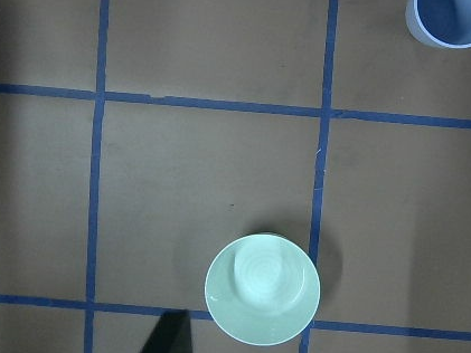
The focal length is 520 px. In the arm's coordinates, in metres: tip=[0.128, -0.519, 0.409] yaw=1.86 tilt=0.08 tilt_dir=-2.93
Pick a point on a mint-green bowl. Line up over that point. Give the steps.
Mint-green bowl: at (262, 288)
Going straight down, the gripper lands at: (320, 178)
Gap right in the picture ~ -0.068 m
Gap up in the picture ~ -0.122 m
Picture right, in the arm's axes = (cos(yaw), sin(yaw)) = (cos(1.86), sin(1.86)) = (-0.285, 0.958)
Picture up, in the arm's axes = (-sin(yaw), cos(yaw)) = (-0.958, -0.285)
Move = gap right * picture right + gap up * picture up = -0.068 * (-0.285, 0.958) + (-0.122) * (-0.958, -0.285) = (0.136, -0.030) m
New position = tip + move = (0.128, -0.519) + (0.136, -0.030) = (0.264, -0.549) m
Distance to move = sqrt(0.136**2 + (-0.030)**2) = 0.139 m
Lined up before the move (within 0.02 m)? 0.139 >= 0.02, so no
